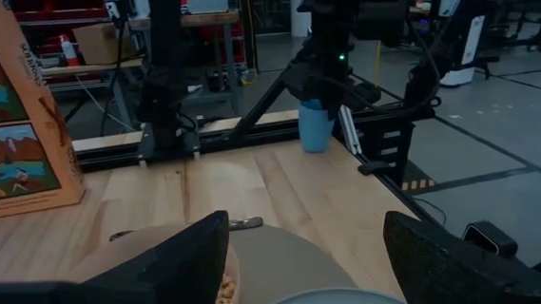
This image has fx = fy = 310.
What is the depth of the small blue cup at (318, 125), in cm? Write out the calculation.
Physical size: about 7.1 cm
Edges: (298, 126), (333, 125)
Size in the image = sqrt((333 - 298)^2 + (126 - 125)^2) = 35 px
Depth = focal length * physical size / size in the image = 310 * 7.1 / 35 = 62.9 cm
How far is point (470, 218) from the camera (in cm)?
176.5
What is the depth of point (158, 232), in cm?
35.5
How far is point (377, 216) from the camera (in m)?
0.460
